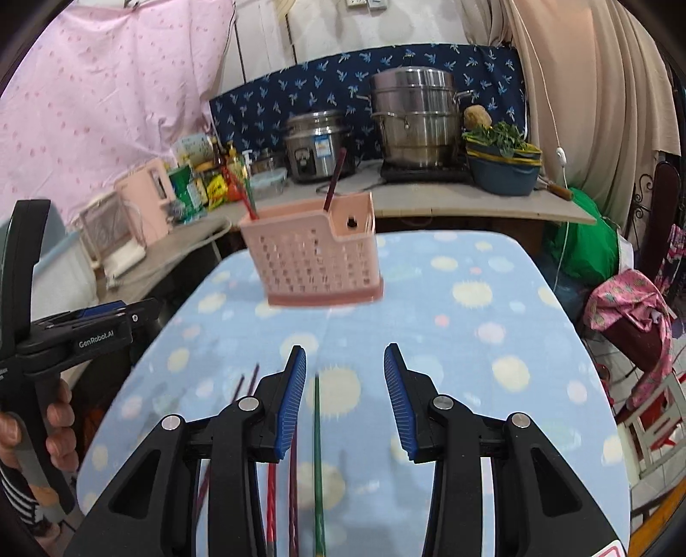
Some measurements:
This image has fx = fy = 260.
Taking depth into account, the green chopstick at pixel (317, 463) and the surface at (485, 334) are 241mm apart.
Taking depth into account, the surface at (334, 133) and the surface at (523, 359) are 852mm apart.
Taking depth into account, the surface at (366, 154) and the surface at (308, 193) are 467mm apart.
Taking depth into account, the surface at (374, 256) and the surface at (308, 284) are 104mm apart.
